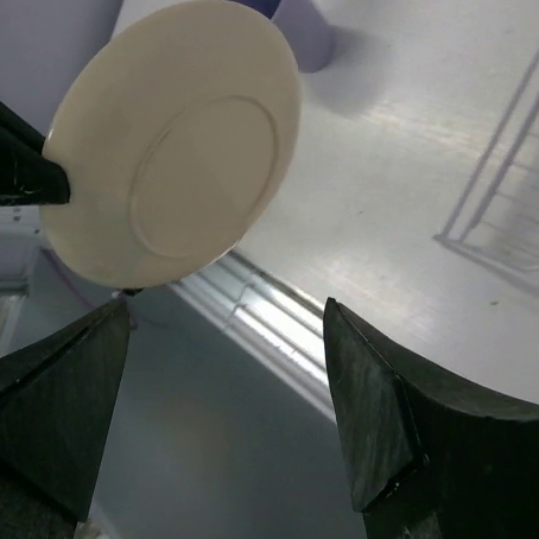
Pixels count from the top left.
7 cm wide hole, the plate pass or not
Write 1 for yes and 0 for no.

0

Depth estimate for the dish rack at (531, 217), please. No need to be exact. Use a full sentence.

Looking through the camera, the dish rack at (531, 217) is about 41 cm away.

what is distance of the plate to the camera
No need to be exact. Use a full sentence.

Along the camera's viewing axis, the plate is 20 cm out.

